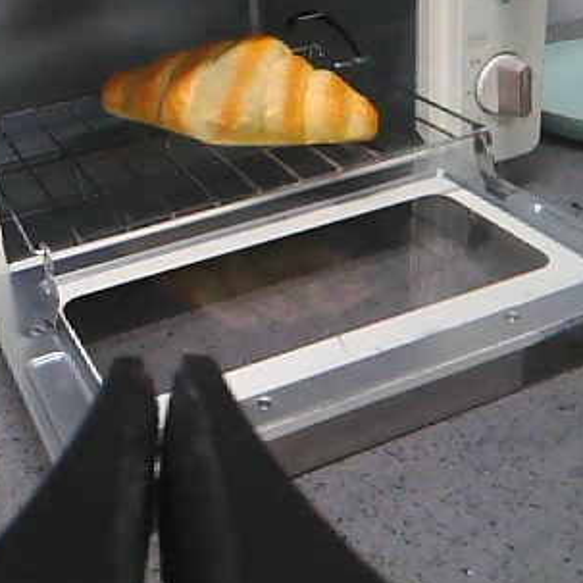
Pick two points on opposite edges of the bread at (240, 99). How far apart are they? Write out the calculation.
Physical size ~ 5.7 cm
Endpoints: (240, 39), (240, 143)
Size in pixels = 143 - 39 = 104 px
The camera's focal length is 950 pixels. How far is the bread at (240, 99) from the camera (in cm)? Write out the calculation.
Distance from the camera = focal length * physical size / size in pixels = 950 * 5.7 / 104 = 52.1 cm
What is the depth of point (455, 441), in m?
0.385
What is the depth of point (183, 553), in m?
0.081
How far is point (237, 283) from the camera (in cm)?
51.4
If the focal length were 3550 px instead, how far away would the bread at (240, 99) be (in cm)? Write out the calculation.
Distance from the camera = focal length * physical size / size in pixels = 3550 * 5.7 / 104 = 194.6 cm
